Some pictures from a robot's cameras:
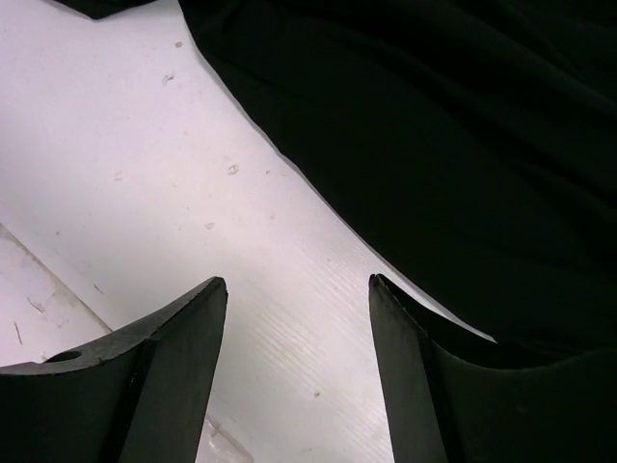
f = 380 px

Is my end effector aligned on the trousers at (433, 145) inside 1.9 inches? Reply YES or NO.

NO

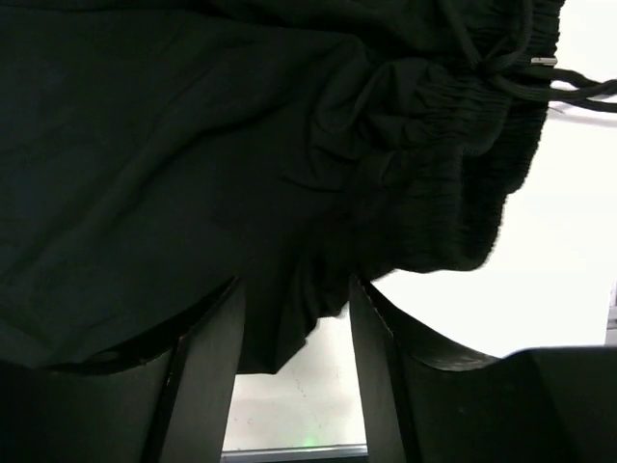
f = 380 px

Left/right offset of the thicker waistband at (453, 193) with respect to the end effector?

right 2.8 inches

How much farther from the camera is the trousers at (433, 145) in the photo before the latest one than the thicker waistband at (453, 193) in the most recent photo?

3.0 inches

